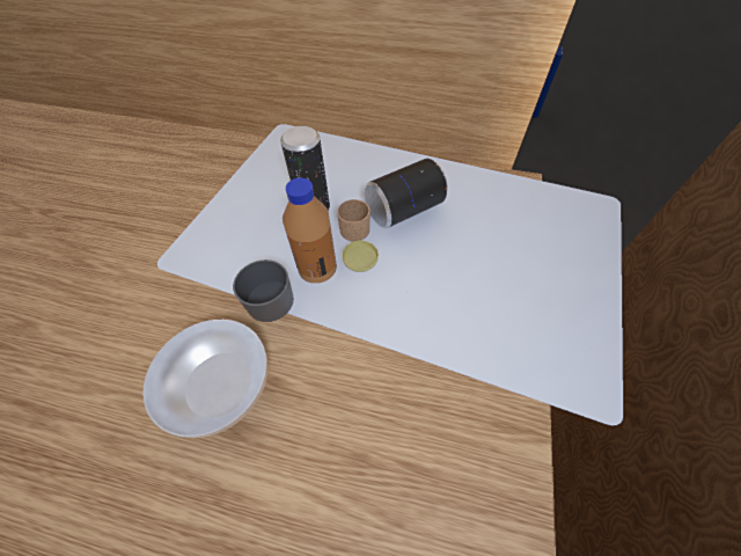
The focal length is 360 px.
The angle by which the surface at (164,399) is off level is 49 deg.
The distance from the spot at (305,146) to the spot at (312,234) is 129 mm.
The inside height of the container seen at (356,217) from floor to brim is 40 mm.
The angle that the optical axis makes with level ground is 56 deg.
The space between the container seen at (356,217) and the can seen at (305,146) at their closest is 33 mm.
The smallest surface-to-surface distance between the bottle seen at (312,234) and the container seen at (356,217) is 36 mm.
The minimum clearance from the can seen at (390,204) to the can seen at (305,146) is 57 mm.
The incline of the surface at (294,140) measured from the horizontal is 2 deg.
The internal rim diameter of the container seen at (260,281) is 65 mm.
